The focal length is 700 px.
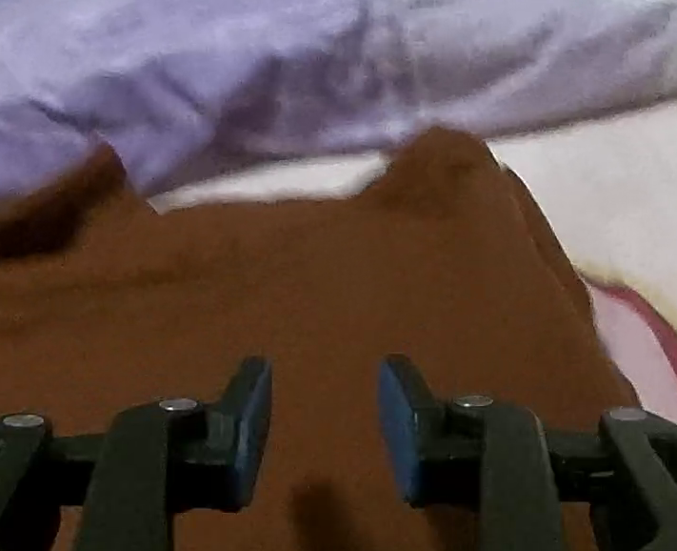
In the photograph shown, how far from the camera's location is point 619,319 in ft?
0.909

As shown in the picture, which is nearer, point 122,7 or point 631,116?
point 631,116

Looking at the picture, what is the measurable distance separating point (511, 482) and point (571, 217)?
0.938 feet

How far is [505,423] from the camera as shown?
94 mm

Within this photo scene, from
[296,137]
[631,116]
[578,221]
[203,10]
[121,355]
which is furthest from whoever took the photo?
[203,10]

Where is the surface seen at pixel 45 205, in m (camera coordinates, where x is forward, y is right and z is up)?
(0.401, -0.178, 0.040)

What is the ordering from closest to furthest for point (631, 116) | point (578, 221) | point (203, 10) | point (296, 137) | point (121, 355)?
1. point (121, 355)
2. point (578, 221)
3. point (631, 116)
4. point (296, 137)
5. point (203, 10)

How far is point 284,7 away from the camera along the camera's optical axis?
1.898 ft

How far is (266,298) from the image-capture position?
0.876 ft

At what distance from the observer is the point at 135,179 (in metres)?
0.475

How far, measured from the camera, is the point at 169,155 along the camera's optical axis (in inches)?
18.77

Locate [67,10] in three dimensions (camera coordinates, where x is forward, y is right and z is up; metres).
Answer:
(0.708, -0.305, 0.290)

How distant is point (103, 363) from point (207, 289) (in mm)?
53

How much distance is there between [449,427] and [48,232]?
0.358m

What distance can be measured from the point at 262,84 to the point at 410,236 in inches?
9.45

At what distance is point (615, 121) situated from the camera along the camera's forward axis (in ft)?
1.340

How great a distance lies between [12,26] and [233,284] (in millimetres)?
646

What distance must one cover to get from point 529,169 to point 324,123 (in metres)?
0.145

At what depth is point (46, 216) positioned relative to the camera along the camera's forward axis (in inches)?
15.78

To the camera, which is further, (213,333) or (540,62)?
(540,62)

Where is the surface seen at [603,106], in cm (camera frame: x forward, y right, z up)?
(41.9, 17.0, 10.5)

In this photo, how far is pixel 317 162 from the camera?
462 millimetres

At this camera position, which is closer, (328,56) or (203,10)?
(328,56)
